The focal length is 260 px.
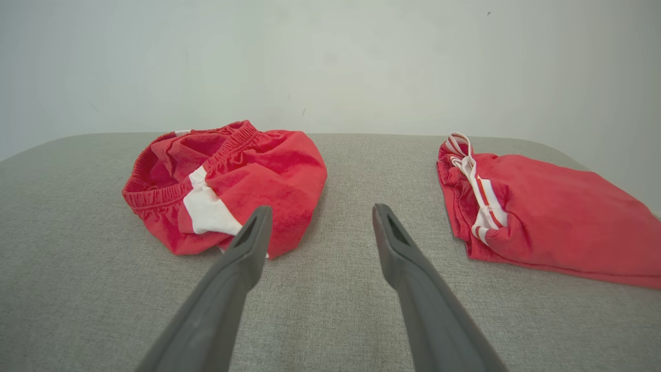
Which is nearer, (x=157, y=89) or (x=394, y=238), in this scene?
(x=394, y=238)

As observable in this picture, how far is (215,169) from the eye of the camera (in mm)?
220

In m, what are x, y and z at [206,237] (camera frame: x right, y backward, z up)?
(-0.099, -0.197, -0.026)

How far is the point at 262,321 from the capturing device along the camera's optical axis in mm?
177

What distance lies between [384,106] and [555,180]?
1.355ft

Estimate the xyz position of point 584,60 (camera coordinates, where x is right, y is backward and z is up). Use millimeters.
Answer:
(532, -499, 304)

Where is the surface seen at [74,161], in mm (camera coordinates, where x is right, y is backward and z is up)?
(-396, -370, 66)

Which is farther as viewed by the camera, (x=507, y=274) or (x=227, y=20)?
(x=227, y=20)

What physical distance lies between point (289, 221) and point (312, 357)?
9.5 cm

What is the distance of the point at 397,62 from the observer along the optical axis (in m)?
0.542

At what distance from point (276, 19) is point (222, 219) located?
0.526 metres

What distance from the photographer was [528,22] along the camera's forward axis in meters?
0.479

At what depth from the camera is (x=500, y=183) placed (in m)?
0.210

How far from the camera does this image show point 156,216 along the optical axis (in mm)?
228

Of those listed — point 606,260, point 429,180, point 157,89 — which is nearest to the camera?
point 606,260

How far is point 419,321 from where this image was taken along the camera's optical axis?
0.068 m

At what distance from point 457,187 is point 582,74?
21.26 inches

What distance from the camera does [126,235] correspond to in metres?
0.236

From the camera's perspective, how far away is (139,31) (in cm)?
55.0

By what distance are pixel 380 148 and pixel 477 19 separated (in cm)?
36.5

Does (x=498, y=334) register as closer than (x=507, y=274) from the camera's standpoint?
Yes

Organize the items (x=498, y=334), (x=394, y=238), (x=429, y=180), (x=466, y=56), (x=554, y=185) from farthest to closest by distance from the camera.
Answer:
1. (x=466, y=56)
2. (x=429, y=180)
3. (x=554, y=185)
4. (x=498, y=334)
5. (x=394, y=238)

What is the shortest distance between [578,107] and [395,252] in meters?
0.750
